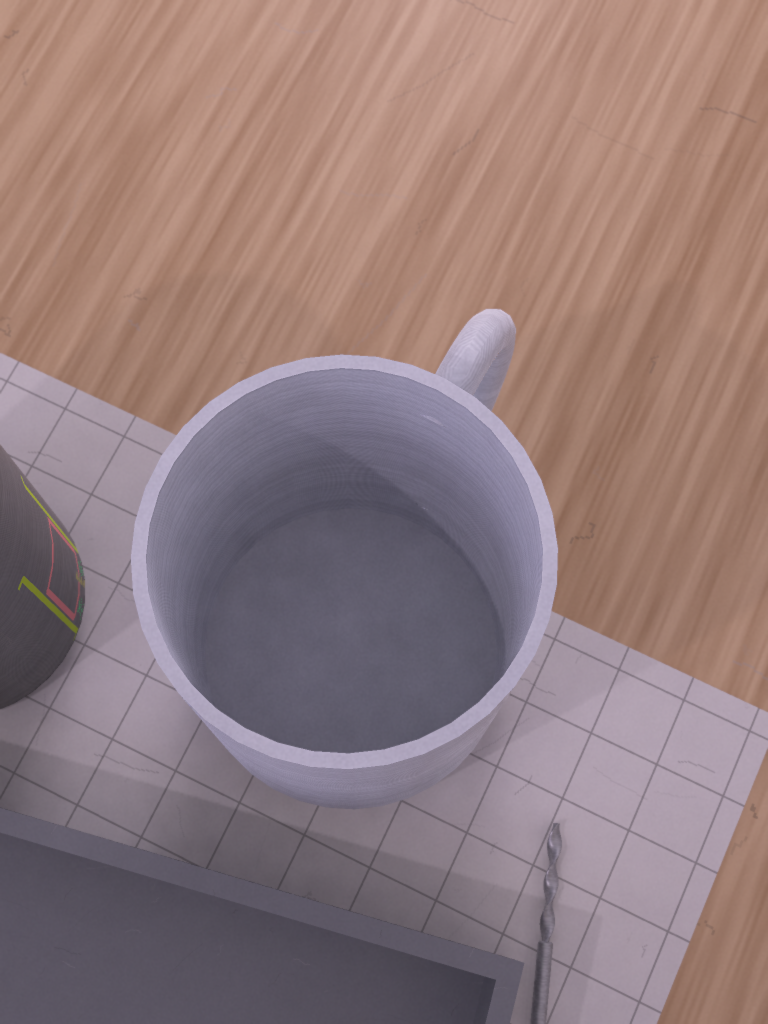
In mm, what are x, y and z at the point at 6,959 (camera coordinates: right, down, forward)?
(-97, 115, 358)

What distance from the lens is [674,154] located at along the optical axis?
0.428 metres

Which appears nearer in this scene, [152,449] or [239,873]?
[239,873]

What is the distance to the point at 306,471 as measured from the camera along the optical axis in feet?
1.156

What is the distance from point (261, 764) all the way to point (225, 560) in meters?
0.085

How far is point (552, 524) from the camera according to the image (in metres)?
0.281

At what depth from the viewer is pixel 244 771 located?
14.75 inches

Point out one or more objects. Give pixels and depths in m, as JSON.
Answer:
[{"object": "mug", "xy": [349, 567], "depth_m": 0.386}]

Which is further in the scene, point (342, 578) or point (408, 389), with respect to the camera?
point (342, 578)

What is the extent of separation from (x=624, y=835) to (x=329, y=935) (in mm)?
82

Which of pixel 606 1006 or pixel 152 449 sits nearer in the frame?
pixel 606 1006

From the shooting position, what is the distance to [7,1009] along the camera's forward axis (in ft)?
1.163

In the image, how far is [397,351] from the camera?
40.9cm

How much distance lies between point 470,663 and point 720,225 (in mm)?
156

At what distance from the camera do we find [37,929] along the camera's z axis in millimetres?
360

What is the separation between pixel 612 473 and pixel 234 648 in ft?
0.388

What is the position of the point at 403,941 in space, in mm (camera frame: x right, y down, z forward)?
(5, 102, 330)

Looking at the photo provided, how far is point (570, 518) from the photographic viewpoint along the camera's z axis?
0.395 meters
